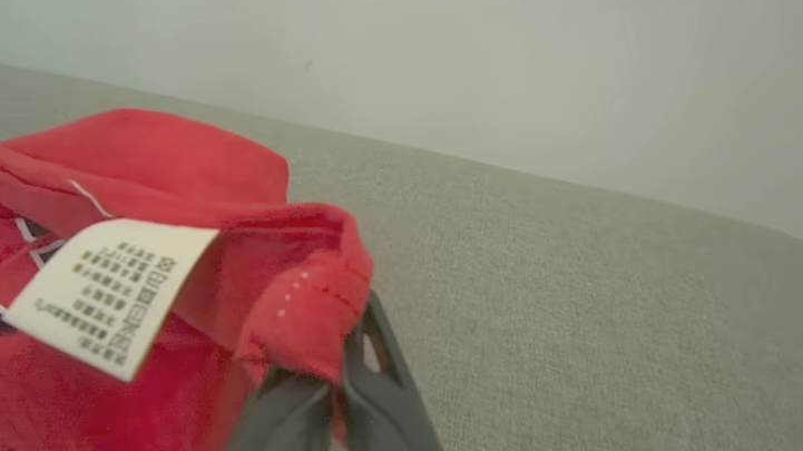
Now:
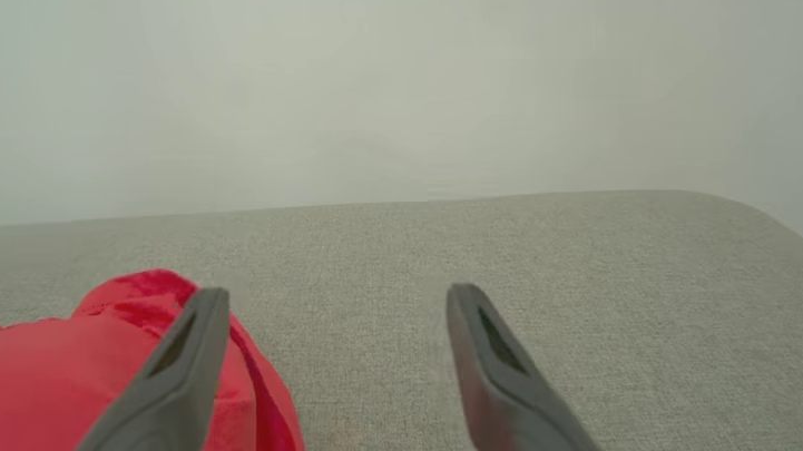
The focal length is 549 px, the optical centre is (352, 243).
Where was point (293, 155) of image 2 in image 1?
[385, 83]
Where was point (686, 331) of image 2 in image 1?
[744, 388]
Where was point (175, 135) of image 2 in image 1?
[274, 31]
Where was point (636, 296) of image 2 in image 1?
[701, 335]
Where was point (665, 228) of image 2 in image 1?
[755, 272]
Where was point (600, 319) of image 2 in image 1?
[656, 347]
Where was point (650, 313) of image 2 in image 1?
[712, 358]
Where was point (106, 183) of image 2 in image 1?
[195, 62]
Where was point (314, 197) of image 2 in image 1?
[394, 132]
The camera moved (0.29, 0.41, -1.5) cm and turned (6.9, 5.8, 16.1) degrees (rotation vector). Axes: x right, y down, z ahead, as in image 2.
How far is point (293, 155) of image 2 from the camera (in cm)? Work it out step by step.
In image 1: (385, 83)
Lens distortion: small
With the camera's turn undone = (385, 83) rotated by (-6.9, -5.8, -16.1) degrees = (294, 156)
Parallax in x = 294 - 293 = 1 px, too small to triangulate
Depth by eye ≈ 64.2 cm
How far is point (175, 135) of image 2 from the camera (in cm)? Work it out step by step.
In image 1: (274, 31)
Lens distortion: small
With the camera's turn undone = (274, 31) rotated by (-6.9, -5.8, -16.1) degrees = (174, 136)
Parallax in x = 174 - 175 = -1 px, too small to triangulate
Depth by eye ≈ 63.4 cm
